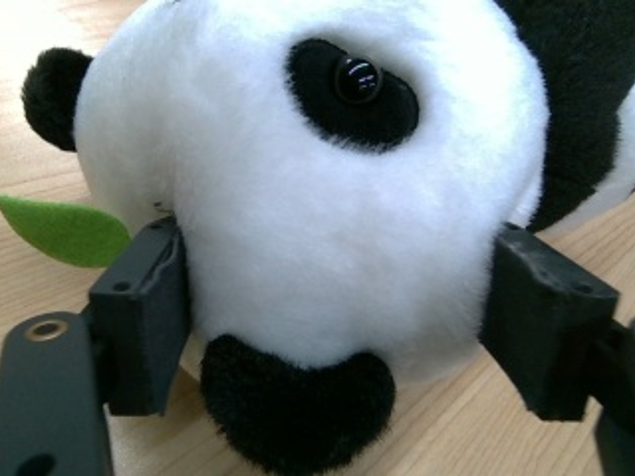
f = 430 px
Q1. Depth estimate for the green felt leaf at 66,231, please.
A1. 11.1 cm

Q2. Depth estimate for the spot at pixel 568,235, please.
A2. 23.8 cm

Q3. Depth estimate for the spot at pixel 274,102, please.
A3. 8.5 cm

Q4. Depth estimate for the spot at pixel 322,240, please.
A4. 7.6 cm

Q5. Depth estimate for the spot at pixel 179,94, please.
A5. 7.8 cm

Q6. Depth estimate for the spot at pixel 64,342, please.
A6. 6.2 cm

